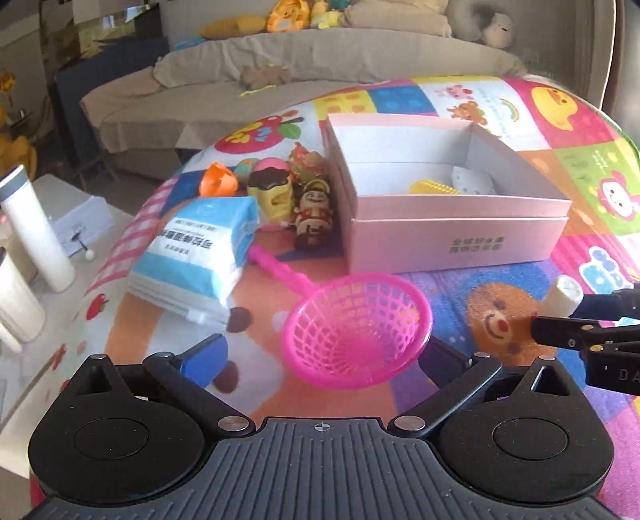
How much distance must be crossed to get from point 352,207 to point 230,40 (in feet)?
5.74

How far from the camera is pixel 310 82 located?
1197 mm

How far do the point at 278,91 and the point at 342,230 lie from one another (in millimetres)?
1137

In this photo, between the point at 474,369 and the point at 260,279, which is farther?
the point at 260,279

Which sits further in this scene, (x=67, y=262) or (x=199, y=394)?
(x=67, y=262)

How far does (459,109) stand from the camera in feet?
1.39

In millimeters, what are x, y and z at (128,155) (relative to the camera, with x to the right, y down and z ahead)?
(-1110, -626, 1385)

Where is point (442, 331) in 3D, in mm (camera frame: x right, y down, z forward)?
(81, 45, 185)

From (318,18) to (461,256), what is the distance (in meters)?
1.47

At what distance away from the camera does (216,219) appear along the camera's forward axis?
20.8 cm

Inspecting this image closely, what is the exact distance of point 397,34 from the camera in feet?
3.10

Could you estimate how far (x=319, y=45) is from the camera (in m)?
1.13

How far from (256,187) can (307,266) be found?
0.274 feet

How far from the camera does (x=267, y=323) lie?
0.20m

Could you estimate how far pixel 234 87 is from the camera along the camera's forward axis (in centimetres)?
124.3

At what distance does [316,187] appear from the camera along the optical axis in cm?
27.0

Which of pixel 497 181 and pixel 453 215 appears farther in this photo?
pixel 497 181

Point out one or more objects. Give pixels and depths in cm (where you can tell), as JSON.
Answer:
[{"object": "blue tissue pack", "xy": [204, 252], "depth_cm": 18.6}, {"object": "orange toy", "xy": [218, 180], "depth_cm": 30.1}, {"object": "pink mesh scoop", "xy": [358, 330]}]
